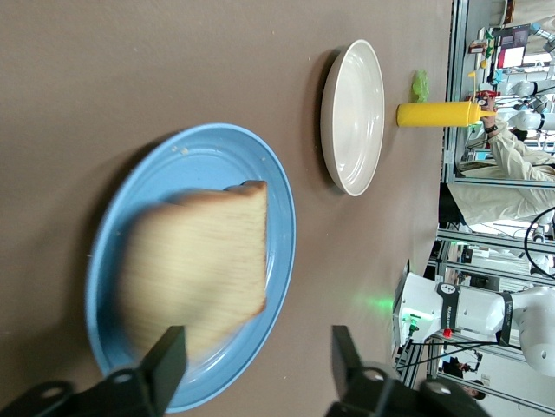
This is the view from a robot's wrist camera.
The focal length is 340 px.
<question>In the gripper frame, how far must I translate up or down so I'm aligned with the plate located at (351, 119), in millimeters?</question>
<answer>164 mm up</answer>
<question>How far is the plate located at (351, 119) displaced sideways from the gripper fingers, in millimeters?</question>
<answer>108 mm to the right</answer>
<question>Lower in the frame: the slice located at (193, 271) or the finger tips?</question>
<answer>the finger tips</answer>
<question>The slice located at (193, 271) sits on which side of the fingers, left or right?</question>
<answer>left</answer>
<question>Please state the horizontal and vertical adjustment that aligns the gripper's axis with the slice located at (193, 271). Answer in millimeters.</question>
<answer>43 mm to the left / 22 mm up</answer>
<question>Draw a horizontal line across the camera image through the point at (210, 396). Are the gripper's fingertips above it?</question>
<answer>yes</answer>
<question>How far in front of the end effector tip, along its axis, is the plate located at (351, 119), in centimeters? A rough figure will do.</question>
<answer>32 cm</answer>
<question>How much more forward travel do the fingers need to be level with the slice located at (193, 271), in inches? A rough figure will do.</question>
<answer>2 in</answer>
